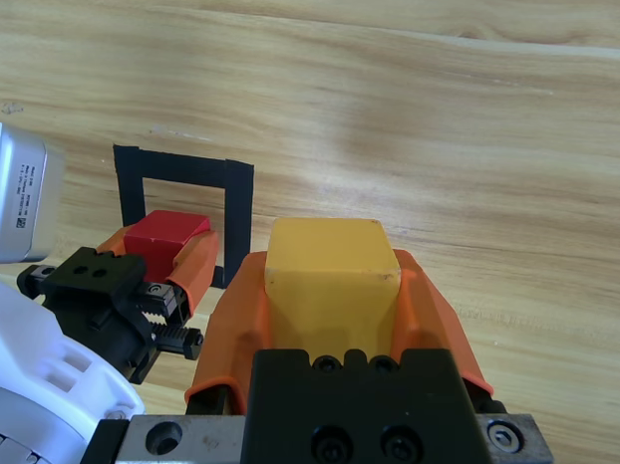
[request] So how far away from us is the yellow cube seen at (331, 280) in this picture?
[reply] 11.3 cm
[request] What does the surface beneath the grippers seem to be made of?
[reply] Wood, or something wood-look
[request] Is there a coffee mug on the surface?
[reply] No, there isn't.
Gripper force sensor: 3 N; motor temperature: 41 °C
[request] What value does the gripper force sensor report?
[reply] 3 N
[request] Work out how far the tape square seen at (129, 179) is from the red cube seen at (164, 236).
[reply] 7.2 cm
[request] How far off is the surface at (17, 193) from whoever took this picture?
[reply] 12.6 cm
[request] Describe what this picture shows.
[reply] Two robot grippers with orange fingers each hold a block, one yellow and one red, above a light wood-grain surface marked with a black square outline.
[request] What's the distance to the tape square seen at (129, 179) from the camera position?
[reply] 28.1 cm
